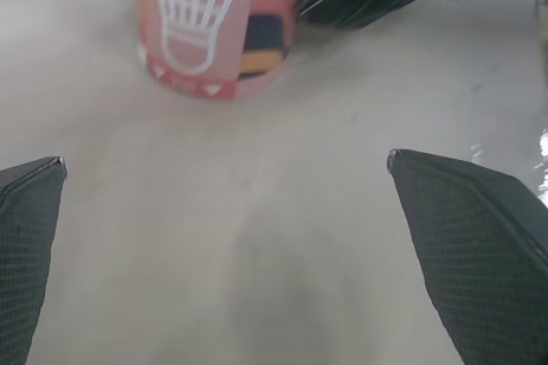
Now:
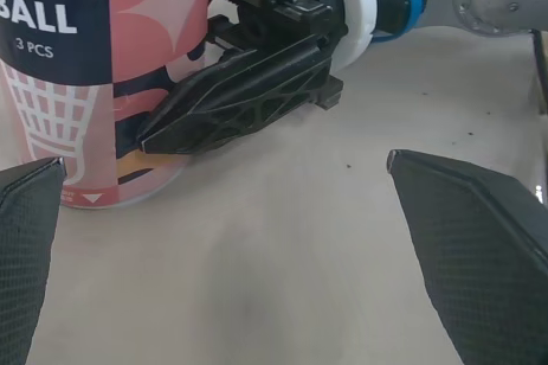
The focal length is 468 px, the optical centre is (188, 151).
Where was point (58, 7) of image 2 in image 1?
moved
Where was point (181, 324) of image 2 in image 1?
[185, 270]
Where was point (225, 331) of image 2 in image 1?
[231, 276]
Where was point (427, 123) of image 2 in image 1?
[431, 79]
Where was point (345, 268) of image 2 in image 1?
[353, 215]
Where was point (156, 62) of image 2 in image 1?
moved
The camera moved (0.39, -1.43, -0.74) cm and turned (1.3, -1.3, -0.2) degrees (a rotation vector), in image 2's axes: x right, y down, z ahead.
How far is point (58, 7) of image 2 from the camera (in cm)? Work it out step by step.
Same point in image 1: it moved, so can't triangulate
Estimated depth ≈ 11.4 cm
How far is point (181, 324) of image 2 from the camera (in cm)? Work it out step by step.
Same point in image 1: (185, 270)
Lens distortion: small
Corrected for the turn = (185, 270) rotated by (-1.3, 1.3, 0.2) degrees = (195, 281)
Disparity in y = 281 − 324 = -43 px
Pixels from centre = 281 − 151 = 130 px
Depth = (focal length × move down − pixels from centre × move ahead) / disparity = (468 × (-1.43) − 130 × (-0.74)) / (-43) = (-669.24 − (-96.2)) / (-43) = -573.04 / (-43) = 13.3 cm
